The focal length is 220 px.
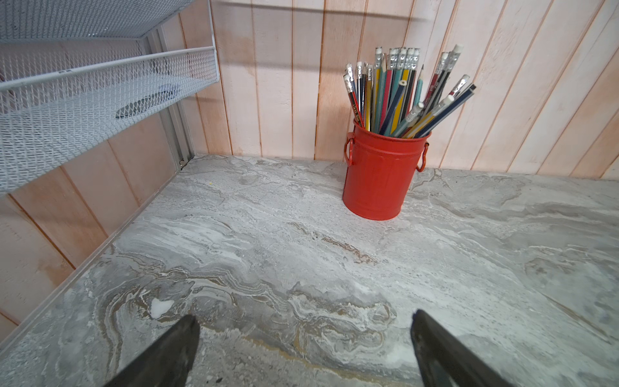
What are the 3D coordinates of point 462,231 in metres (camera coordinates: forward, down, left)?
(0.297, 0.042, -0.217)

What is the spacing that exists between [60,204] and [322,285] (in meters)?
0.318

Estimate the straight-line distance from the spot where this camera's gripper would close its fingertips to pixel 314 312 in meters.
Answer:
0.123

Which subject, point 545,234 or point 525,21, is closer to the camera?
point 545,234

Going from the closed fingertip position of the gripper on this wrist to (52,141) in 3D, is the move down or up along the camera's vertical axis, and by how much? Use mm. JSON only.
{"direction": "up", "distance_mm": 85}

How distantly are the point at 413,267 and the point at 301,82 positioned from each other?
31.9 cm

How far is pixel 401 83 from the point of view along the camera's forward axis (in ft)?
0.789

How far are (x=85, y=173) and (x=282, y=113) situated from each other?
293mm

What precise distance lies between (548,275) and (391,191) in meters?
0.194

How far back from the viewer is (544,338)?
197 mm

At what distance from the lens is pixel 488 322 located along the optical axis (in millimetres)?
206

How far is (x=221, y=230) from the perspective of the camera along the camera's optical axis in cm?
28.3

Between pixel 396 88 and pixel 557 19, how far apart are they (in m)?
0.340

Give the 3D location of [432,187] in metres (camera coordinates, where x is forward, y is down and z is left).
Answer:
(0.375, -0.017, -0.223)

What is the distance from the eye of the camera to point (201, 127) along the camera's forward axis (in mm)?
416

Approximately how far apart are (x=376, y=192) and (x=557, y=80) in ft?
1.337

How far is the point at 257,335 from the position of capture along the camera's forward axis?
0.189 metres

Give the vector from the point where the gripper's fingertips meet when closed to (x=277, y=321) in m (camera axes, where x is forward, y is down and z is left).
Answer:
(0.104, 0.056, 0.024)

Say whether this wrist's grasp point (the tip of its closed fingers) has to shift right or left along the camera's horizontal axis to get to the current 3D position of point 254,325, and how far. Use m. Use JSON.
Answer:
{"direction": "left", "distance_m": 0.045}

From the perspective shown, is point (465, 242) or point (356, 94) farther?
point (465, 242)

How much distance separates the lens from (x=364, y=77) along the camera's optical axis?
25.8 centimetres

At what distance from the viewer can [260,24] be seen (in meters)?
0.333

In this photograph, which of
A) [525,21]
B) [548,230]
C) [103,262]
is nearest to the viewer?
[103,262]

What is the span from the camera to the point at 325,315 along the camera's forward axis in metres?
0.205

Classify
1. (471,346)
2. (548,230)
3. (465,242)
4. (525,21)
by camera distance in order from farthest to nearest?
1. (525,21)
2. (548,230)
3. (465,242)
4. (471,346)

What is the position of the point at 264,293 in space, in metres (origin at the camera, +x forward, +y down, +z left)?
(0.219, 0.090, 0.040)

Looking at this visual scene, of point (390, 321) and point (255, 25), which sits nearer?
point (390, 321)
